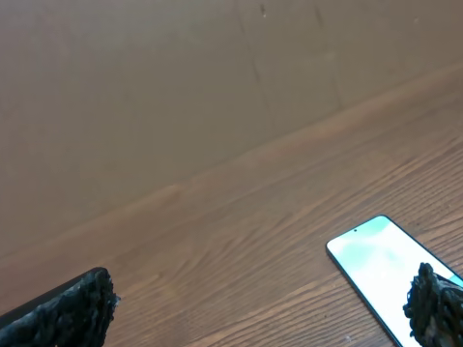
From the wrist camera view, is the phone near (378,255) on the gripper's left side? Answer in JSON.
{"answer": false}

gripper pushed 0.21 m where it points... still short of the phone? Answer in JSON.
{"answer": false}

